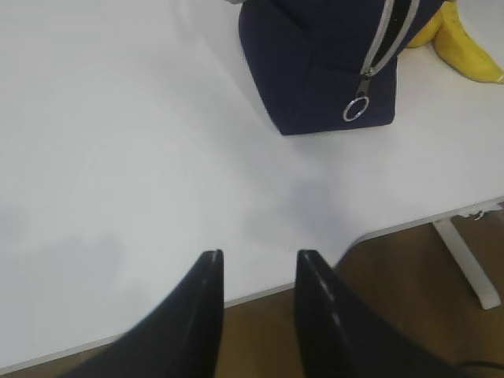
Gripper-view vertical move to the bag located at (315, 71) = Up
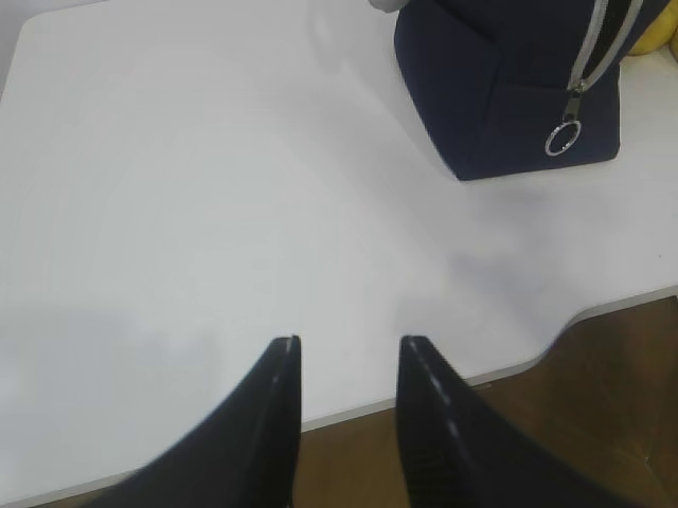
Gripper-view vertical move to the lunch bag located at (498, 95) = Up
